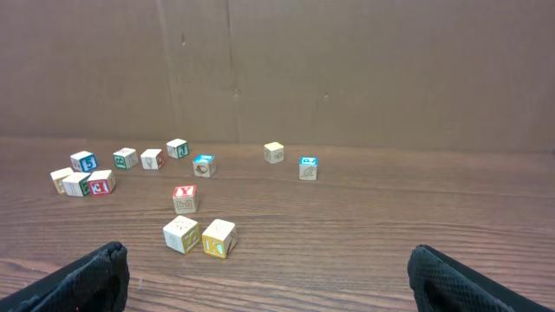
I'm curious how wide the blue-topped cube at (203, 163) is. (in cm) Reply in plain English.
The physical width of the blue-topped cube at (203, 163) comes out to 3.8 centimeters.
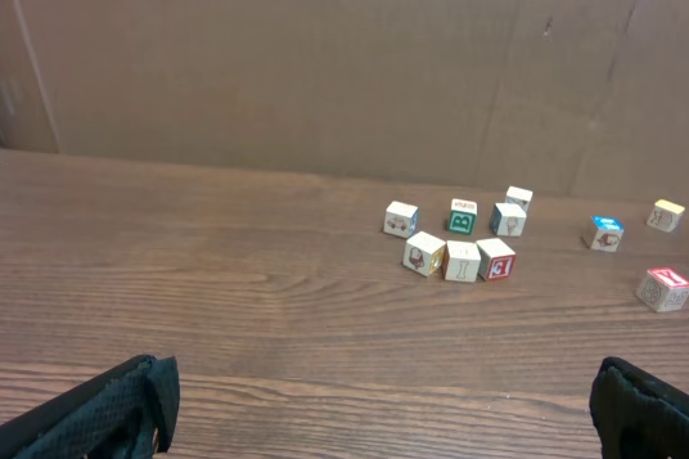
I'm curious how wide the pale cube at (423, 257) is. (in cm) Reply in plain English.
The physical width of the pale cube at (423, 257) comes out to 3.8 centimeters.
